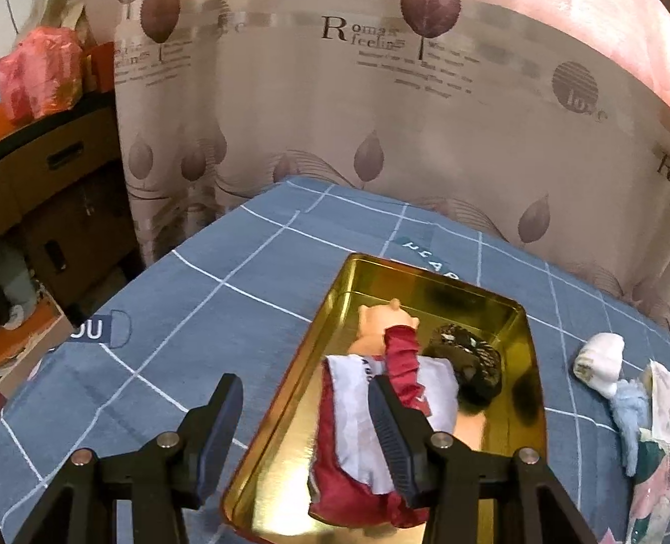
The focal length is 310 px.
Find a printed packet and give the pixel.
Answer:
[657,472]

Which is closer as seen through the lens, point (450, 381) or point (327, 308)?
point (450, 381)

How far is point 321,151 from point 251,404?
41.7cm

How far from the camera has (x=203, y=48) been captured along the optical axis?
0.418 meters

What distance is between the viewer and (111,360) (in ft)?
0.637

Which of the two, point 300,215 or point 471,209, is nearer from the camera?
point 300,215

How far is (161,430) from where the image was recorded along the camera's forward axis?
16.4 centimetres

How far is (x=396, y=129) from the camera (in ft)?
1.368

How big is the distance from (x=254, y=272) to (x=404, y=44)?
0.359 m

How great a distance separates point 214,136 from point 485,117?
0.433 metres

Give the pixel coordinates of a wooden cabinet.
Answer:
(9, 192)

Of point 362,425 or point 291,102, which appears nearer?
point 362,425

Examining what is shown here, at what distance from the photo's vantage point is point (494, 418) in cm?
20.3

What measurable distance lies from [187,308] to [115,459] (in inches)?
8.26

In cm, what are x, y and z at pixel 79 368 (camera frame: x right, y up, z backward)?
(-20.8, -7.5, -17.7)

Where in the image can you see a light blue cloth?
(630, 412)

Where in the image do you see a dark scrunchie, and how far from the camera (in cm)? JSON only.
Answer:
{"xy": [463, 357], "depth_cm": 22.1}

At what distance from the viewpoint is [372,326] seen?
218mm

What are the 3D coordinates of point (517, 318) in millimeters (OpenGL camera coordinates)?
(168, -39, -244)

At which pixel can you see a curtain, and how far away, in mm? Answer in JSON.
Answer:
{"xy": [359, 101], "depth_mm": 411}

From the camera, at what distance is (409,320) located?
224 mm

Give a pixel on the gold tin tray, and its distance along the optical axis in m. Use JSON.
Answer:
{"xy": [530, 353], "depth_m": 0.203}

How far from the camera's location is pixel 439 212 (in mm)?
465
